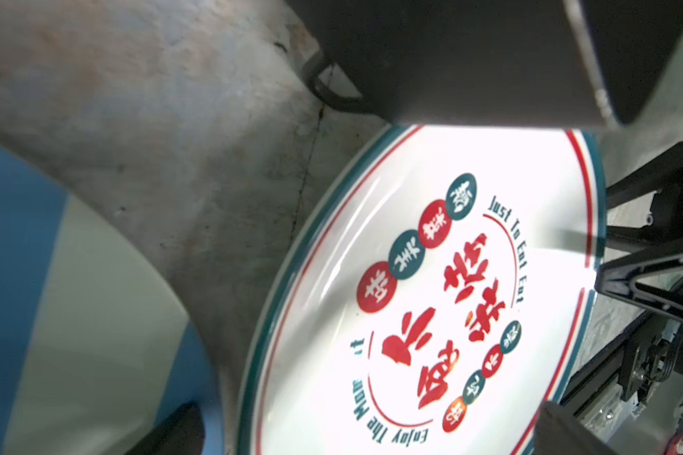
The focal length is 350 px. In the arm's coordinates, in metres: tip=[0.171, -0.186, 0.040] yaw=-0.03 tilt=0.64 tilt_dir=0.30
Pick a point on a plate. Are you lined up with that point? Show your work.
Plate: pixel (427, 306)
Going straight down, the gripper lands at: (325, 360)
Error right in the picture ≈ 0.049 m
Error up in the picture ≈ 0.002 m
Picture right, in the arm's axes = (cos(yaw), sin(yaw)) = (cos(-0.03), sin(-0.03)) = (1.000, -0.030)
Picture up, in the arm's axes = (-sin(yaw), cos(yaw)) = (0.030, 1.000)
Move = error right * picture right + error up * picture up = 0.049 * (1.000, -0.030) + 0.002 * (0.030, 1.000) = (0.049, 0.001) m
Target = tip + move = (0.171, -0.186) + (0.049, 0.001) = (0.220, -0.185) m
Distance to move = sqrt(0.049^2 + 0.001^2) = 0.049 m
Lined up (within 0.02 m)? 0.049 >= 0.02, so no
